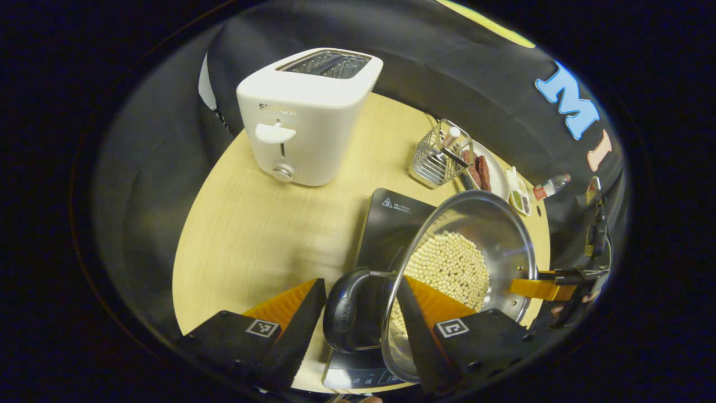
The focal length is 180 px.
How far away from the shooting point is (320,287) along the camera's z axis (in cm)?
12.8

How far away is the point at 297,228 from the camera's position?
0.22 meters

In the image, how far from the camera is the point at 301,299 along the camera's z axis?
10.3 cm

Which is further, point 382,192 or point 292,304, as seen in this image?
point 382,192

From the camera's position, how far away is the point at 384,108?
387 millimetres

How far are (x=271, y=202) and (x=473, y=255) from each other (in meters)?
0.31

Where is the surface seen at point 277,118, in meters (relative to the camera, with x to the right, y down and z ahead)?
(-0.070, -0.083, 0.127)

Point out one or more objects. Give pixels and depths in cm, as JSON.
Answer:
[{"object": "white toaster", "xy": [305, 111], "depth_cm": 11.9}]

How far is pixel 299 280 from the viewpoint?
0.20 m

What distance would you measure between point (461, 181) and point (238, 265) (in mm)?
445

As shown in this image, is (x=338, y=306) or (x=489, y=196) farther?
(x=489, y=196)

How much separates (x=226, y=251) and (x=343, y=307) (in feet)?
0.61

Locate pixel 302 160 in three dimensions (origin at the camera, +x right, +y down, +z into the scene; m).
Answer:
(-0.062, -0.054, 0.187)

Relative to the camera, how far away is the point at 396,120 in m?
0.38

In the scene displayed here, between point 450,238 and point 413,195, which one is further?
point 413,195

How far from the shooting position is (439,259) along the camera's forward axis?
0.659ft

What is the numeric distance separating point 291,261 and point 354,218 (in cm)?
11.0

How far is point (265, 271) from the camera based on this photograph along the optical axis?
18.9 centimetres
